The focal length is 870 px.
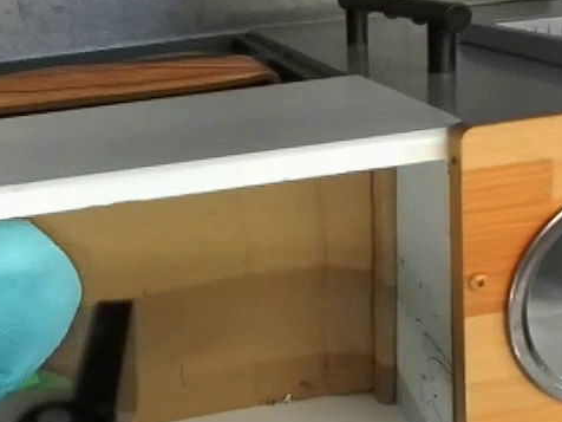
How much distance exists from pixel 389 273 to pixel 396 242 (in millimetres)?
19

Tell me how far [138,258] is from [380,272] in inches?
4.67

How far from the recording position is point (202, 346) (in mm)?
433

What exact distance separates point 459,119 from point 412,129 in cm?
2.0

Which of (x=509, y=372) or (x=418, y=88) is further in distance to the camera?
(x=418, y=88)

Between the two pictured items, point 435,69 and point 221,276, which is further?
point 435,69

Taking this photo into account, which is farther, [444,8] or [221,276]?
[444,8]

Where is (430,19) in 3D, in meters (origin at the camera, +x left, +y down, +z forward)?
(-0.082, -0.106, 0.489)

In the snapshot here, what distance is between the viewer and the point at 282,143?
350 millimetres

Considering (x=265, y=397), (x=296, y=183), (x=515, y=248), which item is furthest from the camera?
(x=265, y=397)

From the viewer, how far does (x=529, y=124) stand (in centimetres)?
33.7

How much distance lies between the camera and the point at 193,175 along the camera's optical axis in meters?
0.332

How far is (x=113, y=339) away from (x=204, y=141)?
0.237 meters

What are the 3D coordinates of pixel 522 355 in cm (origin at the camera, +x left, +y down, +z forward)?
(-9.8, 5.9, 35.8)

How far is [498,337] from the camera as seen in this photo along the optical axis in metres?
0.357

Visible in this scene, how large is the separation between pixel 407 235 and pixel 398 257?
1.8cm

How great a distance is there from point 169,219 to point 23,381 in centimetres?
9.9

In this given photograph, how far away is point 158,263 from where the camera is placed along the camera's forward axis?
1.357 feet

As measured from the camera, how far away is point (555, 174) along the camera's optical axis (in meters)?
0.343

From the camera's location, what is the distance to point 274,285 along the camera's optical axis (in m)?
0.430

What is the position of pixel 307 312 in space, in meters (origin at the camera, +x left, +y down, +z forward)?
(-0.013, 0.051, 0.438)

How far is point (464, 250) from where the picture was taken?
13.51 inches

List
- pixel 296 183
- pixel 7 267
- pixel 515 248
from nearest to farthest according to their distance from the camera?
pixel 515 248
pixel 7 267
pixel 296 183
